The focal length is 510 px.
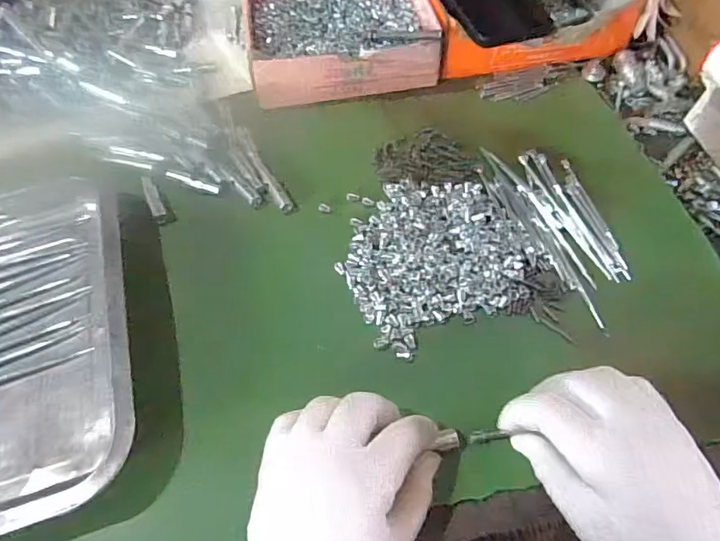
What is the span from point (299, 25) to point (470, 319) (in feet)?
1.116

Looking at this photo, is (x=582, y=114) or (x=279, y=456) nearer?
(x=279, y=456)

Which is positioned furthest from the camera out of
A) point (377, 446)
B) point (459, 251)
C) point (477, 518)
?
point (459, 251)

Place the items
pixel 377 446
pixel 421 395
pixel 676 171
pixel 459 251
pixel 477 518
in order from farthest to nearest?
pixel 676 171 → pixel 459 251 → pixel 421 395 → pixel 477 518 → pixel 377 446

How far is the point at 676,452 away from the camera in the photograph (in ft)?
0.899

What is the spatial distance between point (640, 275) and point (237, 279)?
301 millimetres

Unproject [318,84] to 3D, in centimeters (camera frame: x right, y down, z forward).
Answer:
(-3.8, -16.9, 45.7)

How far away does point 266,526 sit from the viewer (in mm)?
276

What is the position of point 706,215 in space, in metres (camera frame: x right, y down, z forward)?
(0.275, -0.044, 0.414)

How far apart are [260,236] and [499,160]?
8.39 inches

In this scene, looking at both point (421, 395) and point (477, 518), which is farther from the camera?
point (421, 395)

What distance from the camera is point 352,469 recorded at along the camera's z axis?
27.1 cm

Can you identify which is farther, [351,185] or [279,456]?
[351,185]

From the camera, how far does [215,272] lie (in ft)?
1.289

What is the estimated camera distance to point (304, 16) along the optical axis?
50.8 centimetres

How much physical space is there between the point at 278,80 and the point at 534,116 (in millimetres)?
237

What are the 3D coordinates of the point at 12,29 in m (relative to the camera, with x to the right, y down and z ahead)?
(-0.355, -0.246, 0.498)

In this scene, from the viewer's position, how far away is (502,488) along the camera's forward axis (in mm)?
320

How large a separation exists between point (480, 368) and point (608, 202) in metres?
0.180

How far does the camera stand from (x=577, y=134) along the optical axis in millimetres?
457

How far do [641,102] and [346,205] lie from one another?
0.964 ft

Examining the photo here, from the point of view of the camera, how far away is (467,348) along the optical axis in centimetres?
36.4

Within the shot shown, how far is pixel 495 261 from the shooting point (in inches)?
15.29
